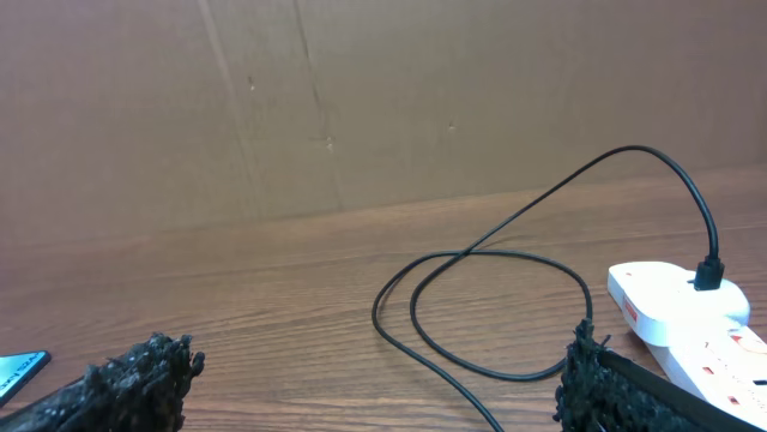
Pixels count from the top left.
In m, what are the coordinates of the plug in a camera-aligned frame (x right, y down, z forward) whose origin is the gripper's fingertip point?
(0.229, 0.007, 0.172)

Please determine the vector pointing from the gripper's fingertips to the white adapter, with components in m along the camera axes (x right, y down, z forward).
(0.212, 0.039, 0.170)

